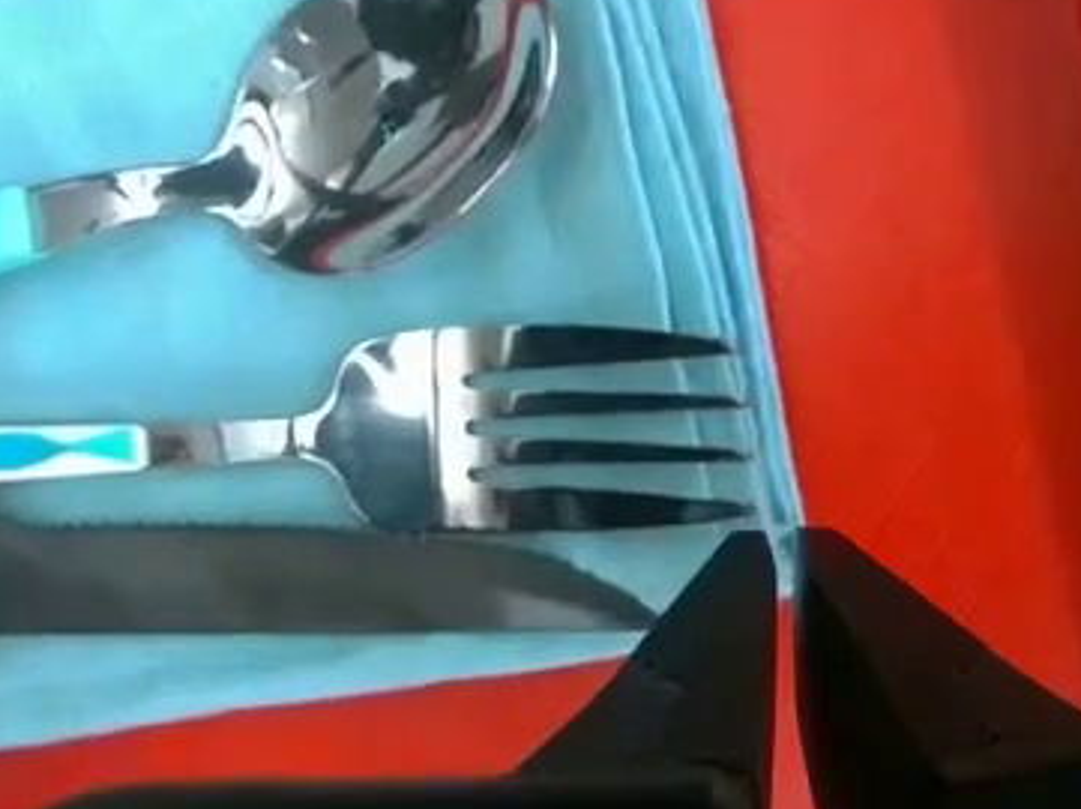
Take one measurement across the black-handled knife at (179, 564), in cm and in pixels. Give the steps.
Physical span ≈ 1.6 cm
Edges: (179, 528), (181, 630)
Span in pixels = √((181 - 179)² + (630 - 528)²) = 102 px
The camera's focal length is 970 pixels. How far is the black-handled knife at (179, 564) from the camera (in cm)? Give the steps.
Distance from the camera = focal length · physical span / span in pixels = 970 · 1.6 / 102 = 15.2 cm
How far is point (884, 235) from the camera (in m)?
0.127
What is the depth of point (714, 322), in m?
0.131
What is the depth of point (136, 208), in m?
0.143
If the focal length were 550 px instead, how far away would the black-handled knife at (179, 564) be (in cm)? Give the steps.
Distance from the camera = focal length · physical span / span in pixels = 550 · 1.6 / 102 = 8.6 cm
